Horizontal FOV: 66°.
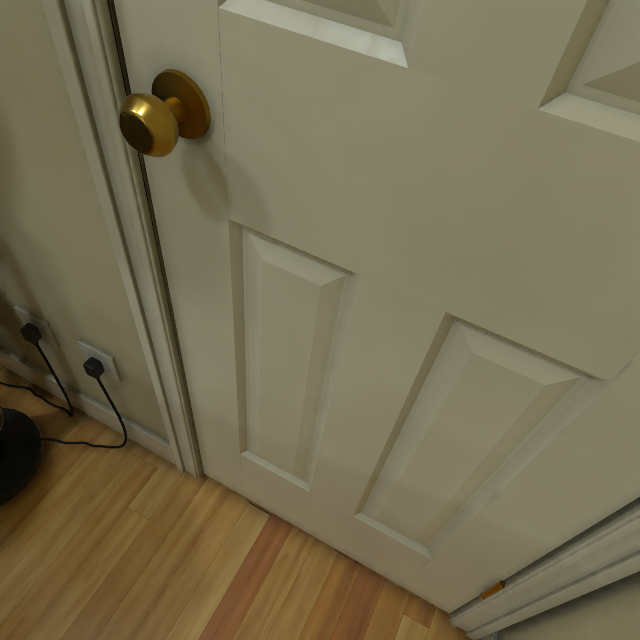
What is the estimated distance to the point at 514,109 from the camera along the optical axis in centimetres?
32.5

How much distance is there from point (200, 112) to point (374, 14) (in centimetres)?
17.9

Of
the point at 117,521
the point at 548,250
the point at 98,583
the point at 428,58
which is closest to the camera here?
the point at 428,58

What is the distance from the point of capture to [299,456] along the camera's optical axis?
33.76 inches

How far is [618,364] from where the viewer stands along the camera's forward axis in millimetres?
421

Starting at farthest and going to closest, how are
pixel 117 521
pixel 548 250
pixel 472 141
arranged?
pixel 117 521
pixel 548 250
pixel 472 141

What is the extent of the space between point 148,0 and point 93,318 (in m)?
0.584

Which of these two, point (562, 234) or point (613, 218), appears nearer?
point (613, 218)

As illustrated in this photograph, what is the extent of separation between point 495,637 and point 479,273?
836mm

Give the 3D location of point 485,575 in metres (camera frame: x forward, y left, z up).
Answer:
(0.822, -0.274, -0.423)

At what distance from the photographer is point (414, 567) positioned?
944mm

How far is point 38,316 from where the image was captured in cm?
96.8

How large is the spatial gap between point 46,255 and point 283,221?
488mm

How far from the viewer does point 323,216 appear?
46.2 cm

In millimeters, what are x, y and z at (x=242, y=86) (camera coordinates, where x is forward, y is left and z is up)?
(409, 64, 192)

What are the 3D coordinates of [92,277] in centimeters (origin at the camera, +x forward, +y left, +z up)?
(75.7, 34.7, 6.5)

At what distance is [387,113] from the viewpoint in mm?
367

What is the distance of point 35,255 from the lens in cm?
79.7

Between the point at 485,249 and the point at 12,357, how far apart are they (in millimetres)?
1205

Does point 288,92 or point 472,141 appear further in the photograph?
point 288,92

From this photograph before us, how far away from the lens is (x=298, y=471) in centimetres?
90.6

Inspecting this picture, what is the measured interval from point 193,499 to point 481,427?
2.587ft

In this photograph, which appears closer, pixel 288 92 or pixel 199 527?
pixel 288 92
